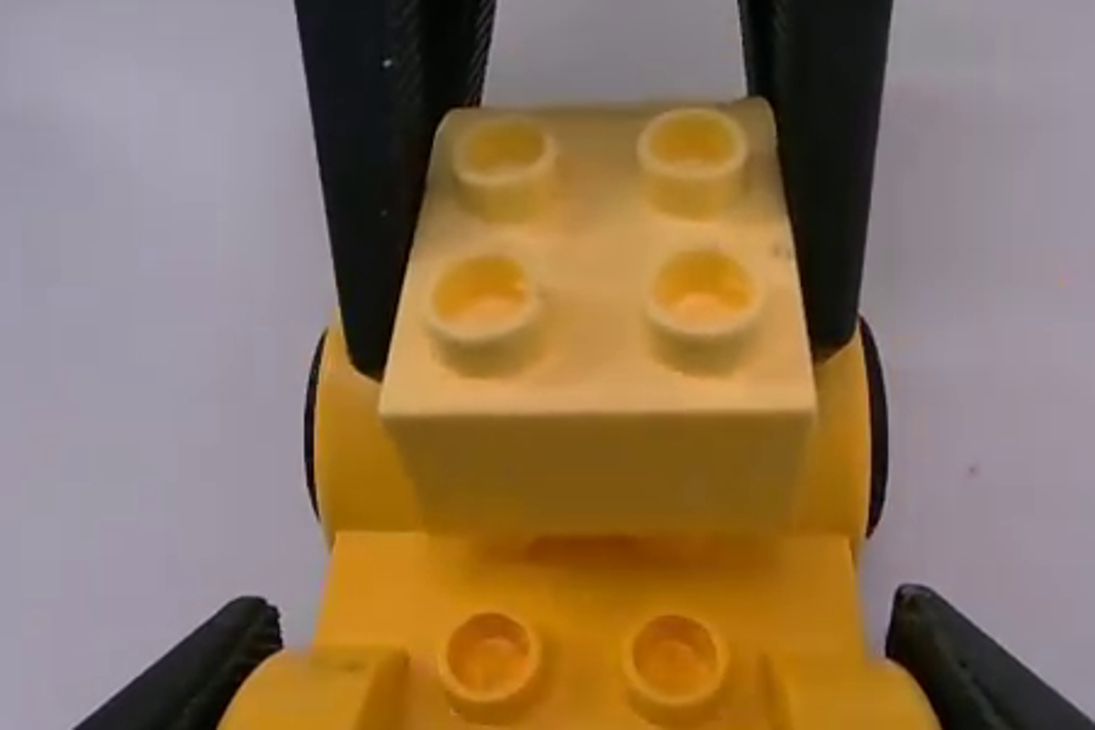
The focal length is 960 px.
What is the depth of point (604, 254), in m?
0.08
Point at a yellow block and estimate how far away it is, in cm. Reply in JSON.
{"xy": [597, 373], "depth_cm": 7.3}
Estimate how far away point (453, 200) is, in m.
0.09
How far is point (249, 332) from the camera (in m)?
0.15
